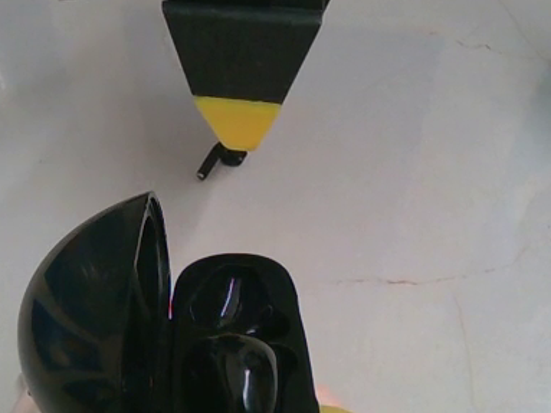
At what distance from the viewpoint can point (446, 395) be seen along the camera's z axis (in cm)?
22.7

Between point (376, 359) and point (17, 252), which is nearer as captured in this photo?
point (376, 359)

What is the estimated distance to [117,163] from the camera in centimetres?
32.3

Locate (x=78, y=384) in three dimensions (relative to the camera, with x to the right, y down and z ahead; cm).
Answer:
(-2.4, 2.2, 6.6)

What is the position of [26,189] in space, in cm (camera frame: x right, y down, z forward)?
(-13.8, -1.0, 30.6)

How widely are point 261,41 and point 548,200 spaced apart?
0.190 metres

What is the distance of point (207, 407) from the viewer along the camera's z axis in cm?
7.3

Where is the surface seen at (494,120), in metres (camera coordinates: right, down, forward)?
(0.136, -0.053, 0.363)

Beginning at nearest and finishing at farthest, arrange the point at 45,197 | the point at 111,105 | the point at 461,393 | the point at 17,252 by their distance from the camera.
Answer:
the point at 461,393 < the point at 17,252 < the point at 45,197 < the point at 111,105

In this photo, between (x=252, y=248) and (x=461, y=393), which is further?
(x=252, y=248)

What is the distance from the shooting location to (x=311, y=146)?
1.115 ft

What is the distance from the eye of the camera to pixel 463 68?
40.7cm

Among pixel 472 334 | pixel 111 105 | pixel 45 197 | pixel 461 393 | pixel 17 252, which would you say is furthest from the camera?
pixel 111 105

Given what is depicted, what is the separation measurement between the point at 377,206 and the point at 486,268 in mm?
62

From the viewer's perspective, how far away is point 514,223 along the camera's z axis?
29.8cm

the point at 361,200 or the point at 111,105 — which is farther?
the point at 111,105

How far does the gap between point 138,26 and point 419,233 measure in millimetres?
284

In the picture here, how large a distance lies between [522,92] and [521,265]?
0.512ft

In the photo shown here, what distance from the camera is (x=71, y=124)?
350 millimetres

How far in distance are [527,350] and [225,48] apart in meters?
0.176

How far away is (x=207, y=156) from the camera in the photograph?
31.7 centimetres

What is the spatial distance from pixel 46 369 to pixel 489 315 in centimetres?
22.6

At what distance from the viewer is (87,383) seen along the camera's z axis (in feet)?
0.216
